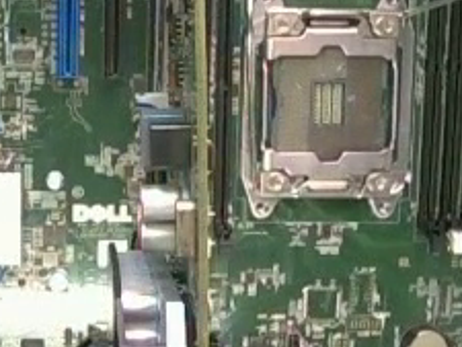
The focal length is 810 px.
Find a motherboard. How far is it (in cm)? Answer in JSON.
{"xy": [1, 83], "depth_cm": 35.4}
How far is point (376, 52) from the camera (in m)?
0.35
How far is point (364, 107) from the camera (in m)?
0.36
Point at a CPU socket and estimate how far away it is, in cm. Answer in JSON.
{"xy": [329, 72], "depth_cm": 35.8}
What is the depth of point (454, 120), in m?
0.36
